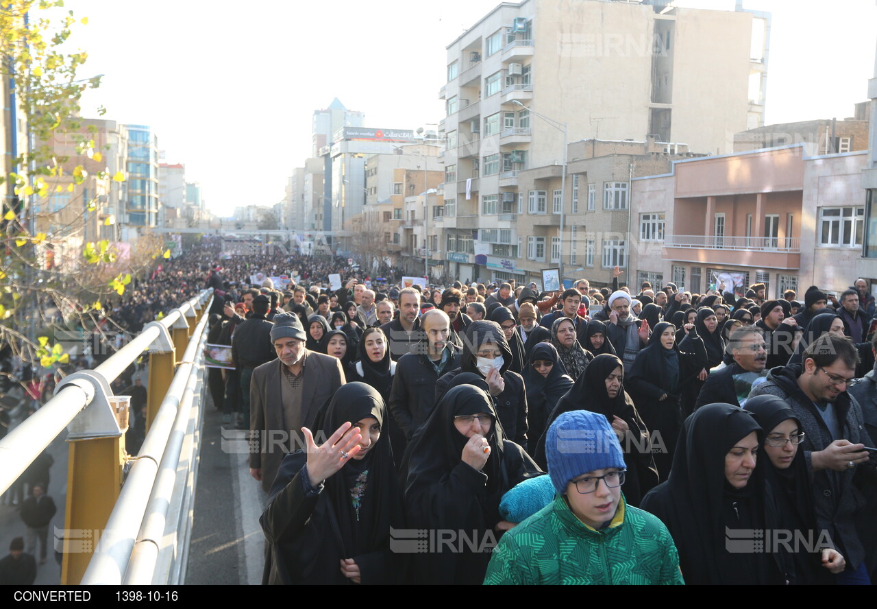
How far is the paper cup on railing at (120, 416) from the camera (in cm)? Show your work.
Edge pixels: (121, 395), (121, 433)
Actual size ≈ 14.4 cm
Size in pixels = 433 - 395 = 38 px
Focal length ≈ 780 px
Depth = focal length · actual size / size in pixels = 780 · 14.4 / 38 = 295.6 cm
